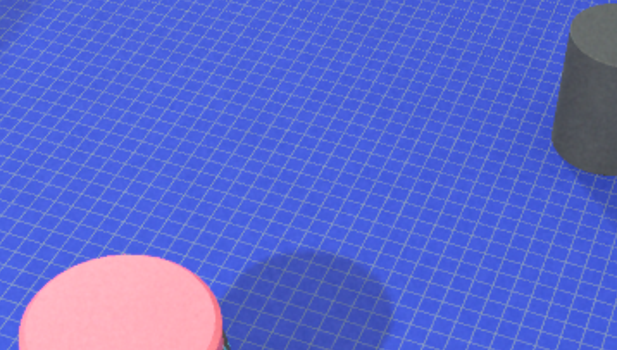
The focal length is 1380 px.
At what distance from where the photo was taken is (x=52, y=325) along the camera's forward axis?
425 mm

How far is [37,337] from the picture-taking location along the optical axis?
42.1cm

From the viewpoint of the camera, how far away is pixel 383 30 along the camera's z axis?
733 millimetres

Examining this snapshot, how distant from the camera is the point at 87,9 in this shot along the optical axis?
742mm

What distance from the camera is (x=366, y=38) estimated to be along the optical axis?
0.727m

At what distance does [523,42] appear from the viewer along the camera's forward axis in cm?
72.8
